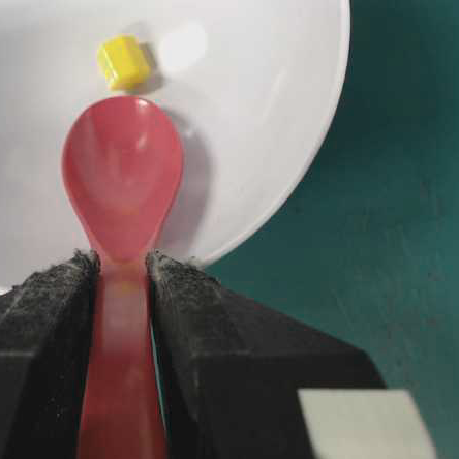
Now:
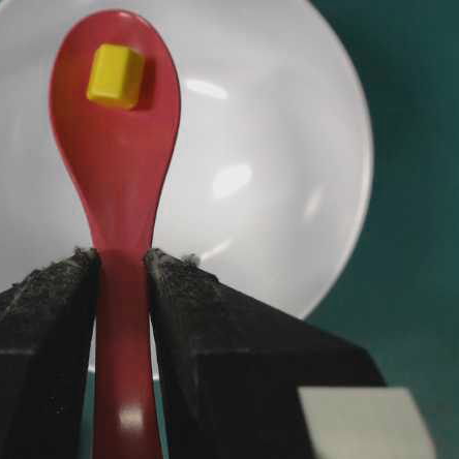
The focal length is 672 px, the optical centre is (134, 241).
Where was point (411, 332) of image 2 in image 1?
[404, 194]
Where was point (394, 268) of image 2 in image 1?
[378, 118]
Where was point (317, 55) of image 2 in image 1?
out of view
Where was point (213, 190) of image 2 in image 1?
[161, 38]
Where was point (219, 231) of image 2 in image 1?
[170, 84]
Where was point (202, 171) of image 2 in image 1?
[148, 16]
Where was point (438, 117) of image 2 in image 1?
out of view
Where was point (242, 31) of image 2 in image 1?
out of view
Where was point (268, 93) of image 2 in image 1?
out of view
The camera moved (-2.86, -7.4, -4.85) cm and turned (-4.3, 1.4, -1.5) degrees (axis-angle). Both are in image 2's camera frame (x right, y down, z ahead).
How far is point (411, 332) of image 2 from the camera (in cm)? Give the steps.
Match in image 1: (404, 194)
Lens distortion: small
With the camera's turn undone = (404, 194) rotated by (4.3, -1.4, 1.5) degrees = (389, 151)
Disparity in y = 151 - 332 = -181 px
Pixels from centre = 151 - 241 = -90 px
Depth = (focal length * move down - pixels from centre * move ahead) / disparity = (672 * (-7.4) - (-90) * (-4.85)) / (-181) = (-4972.8 - 436.5) / (-181) = -5409.3 / (-181) = 29.9 cm
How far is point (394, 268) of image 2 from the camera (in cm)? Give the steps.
Match in image 1: (378, 118)
Lens distortion: small
With the camera's turn undone = (378, 118) rotated by (4.3, -1.4, 1.5) degrees = (367, 73)
Disparity in y = 73 - 268 = -195 px
Pixels from centre = 73 - 241 = -168 px
Depth = (focal length * move down - pixels from centre * move ahead) / disparity = (672 * (-7.4) - (-168) * (-4.85)) / (-195) = (-4972.8 - 814.8) / (-195) = -5787.6 / (-195) = 29.7 cm
